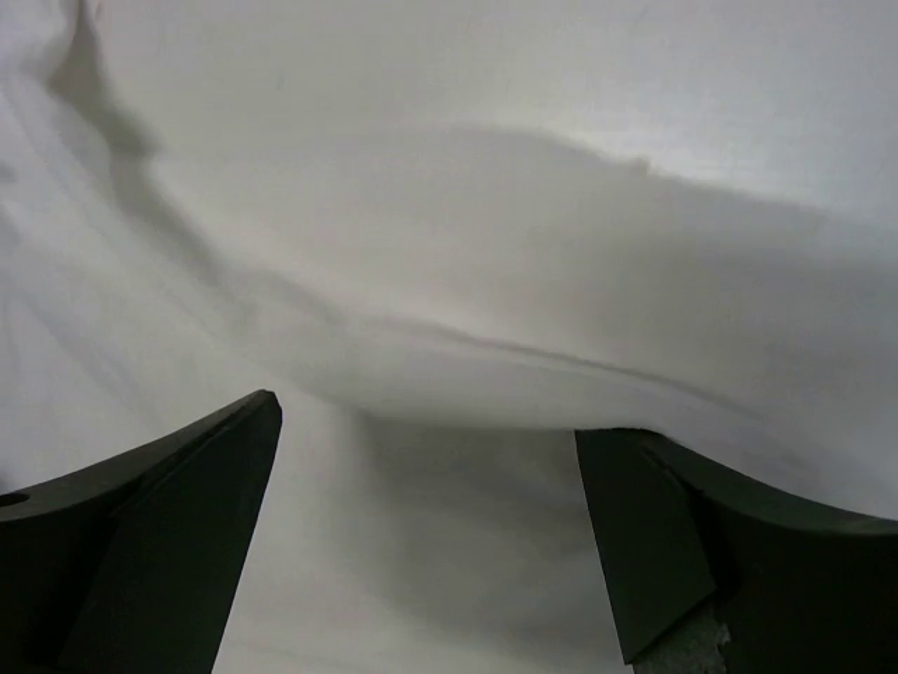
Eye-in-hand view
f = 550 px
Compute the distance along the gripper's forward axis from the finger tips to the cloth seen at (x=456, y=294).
Around 3.3cm.
